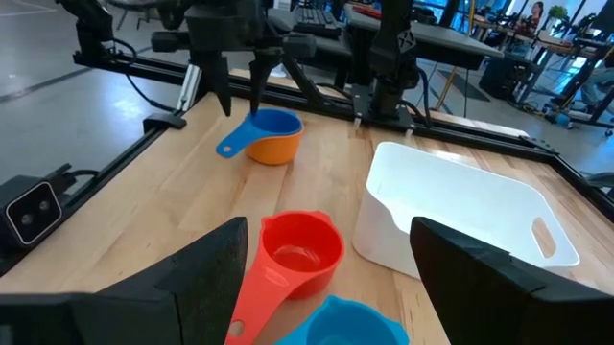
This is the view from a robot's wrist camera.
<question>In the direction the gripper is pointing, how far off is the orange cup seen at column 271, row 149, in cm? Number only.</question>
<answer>32</answer>
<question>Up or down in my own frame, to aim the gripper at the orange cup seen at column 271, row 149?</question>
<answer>down</answer>
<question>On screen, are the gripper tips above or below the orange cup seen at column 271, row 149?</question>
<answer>below</answer>
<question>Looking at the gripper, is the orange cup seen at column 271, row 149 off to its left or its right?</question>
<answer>left</answer>
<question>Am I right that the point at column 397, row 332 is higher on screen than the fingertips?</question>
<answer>no</answer>
